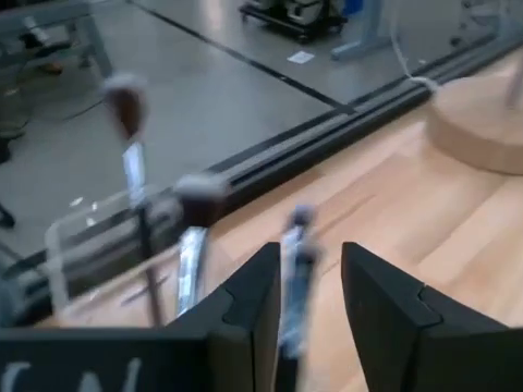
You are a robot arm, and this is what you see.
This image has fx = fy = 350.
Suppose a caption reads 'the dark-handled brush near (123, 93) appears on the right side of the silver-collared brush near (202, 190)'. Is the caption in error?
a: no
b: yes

b

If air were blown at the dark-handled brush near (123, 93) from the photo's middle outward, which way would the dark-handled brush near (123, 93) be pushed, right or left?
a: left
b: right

a

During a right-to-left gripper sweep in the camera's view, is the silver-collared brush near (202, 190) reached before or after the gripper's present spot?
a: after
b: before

a

